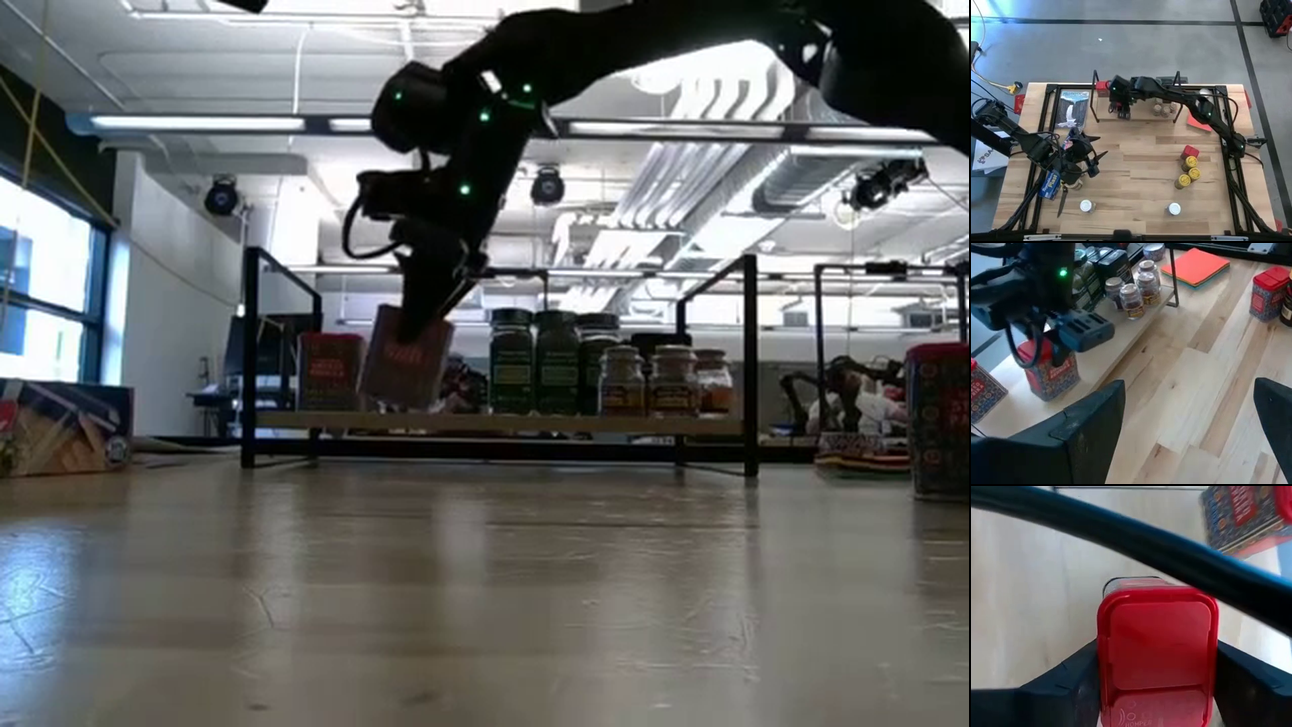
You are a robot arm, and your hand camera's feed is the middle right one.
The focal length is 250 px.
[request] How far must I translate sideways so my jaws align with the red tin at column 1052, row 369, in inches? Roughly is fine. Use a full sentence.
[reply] Measured sideways from the fingers, the position of the red tin at column 1052, row 369 is 7 inches left.
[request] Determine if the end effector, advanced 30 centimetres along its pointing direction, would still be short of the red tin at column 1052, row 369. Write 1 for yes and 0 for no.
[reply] 0
